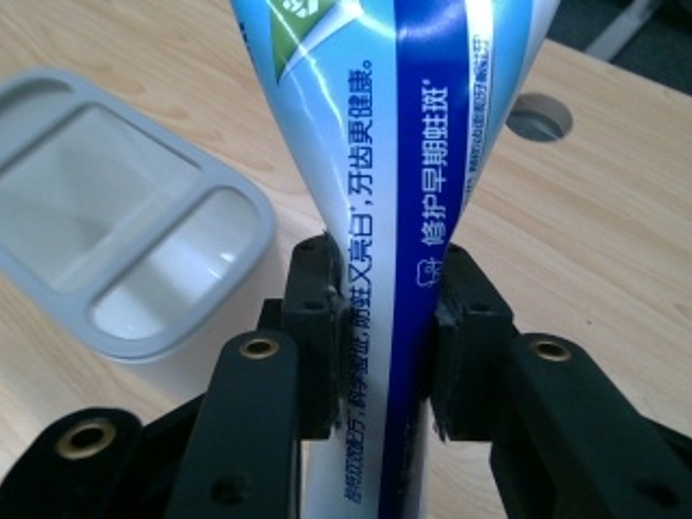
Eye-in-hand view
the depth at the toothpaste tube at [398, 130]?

7.2 cm.

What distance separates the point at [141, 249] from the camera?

15.7 cm.

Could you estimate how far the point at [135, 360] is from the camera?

14.1 cm.

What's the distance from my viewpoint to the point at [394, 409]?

8.8 cm.

